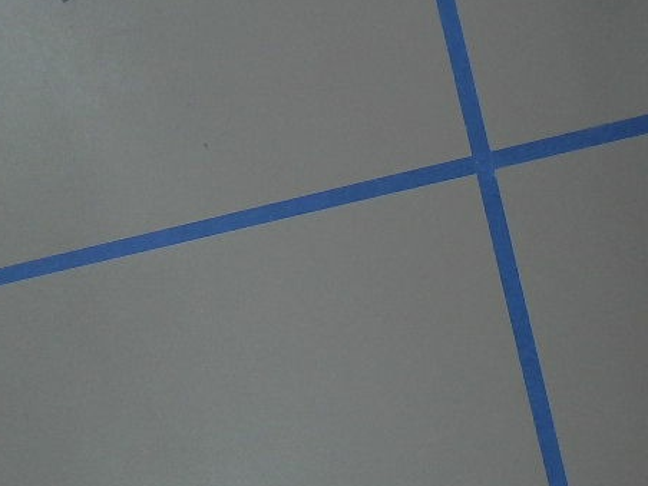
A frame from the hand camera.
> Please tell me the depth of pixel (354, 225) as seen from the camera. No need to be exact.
38 cm
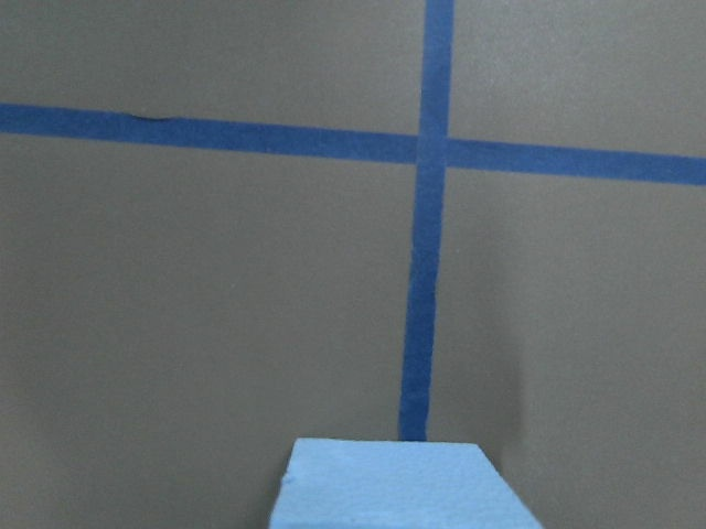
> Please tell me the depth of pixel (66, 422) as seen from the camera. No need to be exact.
17 cm
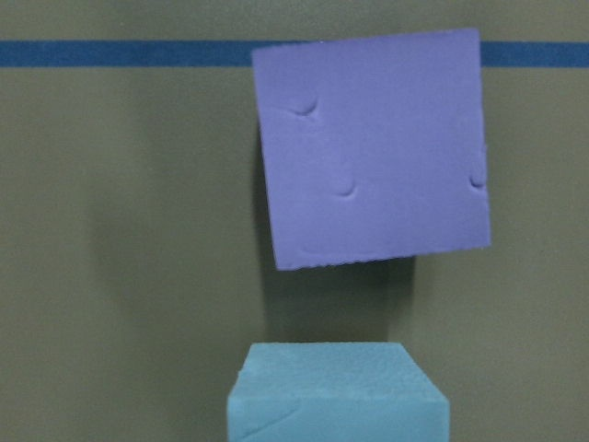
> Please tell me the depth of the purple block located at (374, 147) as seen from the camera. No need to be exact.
12 cm
